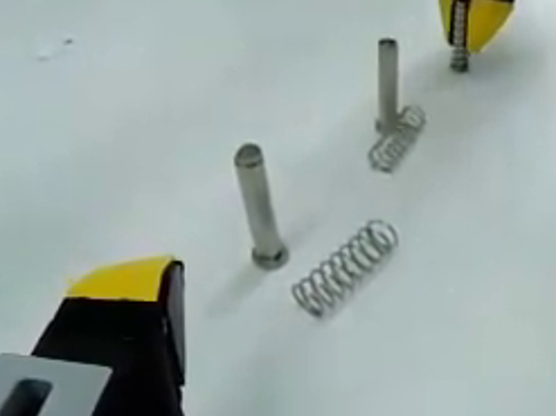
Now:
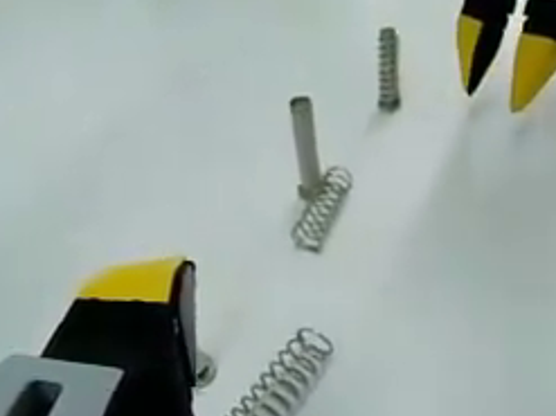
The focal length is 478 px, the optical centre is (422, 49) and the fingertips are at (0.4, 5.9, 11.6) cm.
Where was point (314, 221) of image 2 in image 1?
[387, 149]
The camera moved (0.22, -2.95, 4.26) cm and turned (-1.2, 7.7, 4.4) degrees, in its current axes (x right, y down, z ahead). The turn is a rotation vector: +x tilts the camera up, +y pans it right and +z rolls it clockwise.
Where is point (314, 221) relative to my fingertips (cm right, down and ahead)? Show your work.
Same point in image 1: (387, 149)
Lens distortion: too large to triangulate
Estimated depth ≈ 22.8 cm
Right of the camera ≈ -5.5 cm
Down from the camera ≈ 8.7 cm
Offset = (right, down, depth) − fingertips = (-5.5, 8.7, 22.8) − (0.4, 5.9, 11.6) = (-5.9, 2.8, 11.2) cm
If I closed now, would that point be between the fingertips? no
